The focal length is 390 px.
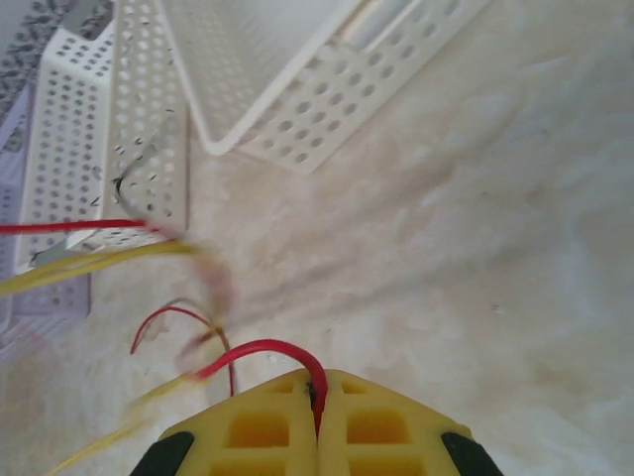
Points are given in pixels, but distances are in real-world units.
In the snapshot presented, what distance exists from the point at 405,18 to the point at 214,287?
0.239 metres

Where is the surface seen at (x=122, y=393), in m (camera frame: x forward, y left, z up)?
(0.390, 0.197, -0.152)

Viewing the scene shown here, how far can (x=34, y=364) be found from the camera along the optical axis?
0.558 meters

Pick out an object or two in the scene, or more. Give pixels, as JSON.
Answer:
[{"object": "red cable", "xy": [268, 348]}]

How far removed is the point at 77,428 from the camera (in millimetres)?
438

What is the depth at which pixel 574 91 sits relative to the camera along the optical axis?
0.599 ft

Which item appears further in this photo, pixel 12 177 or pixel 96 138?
pixel 12 177

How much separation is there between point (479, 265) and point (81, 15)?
508 millimetres

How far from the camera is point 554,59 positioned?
0.625ft

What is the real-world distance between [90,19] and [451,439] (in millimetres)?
560

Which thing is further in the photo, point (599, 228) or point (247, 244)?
point (247, 244)

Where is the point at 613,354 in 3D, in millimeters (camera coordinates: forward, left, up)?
(157, -121, -46)

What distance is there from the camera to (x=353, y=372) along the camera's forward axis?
0.231 m

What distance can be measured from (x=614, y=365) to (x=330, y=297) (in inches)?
5.80

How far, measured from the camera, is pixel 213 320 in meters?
0.320

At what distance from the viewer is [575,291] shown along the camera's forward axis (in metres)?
0.169

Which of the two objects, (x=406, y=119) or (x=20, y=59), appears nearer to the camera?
(x=406, y=119)

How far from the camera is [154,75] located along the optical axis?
14.57 inches
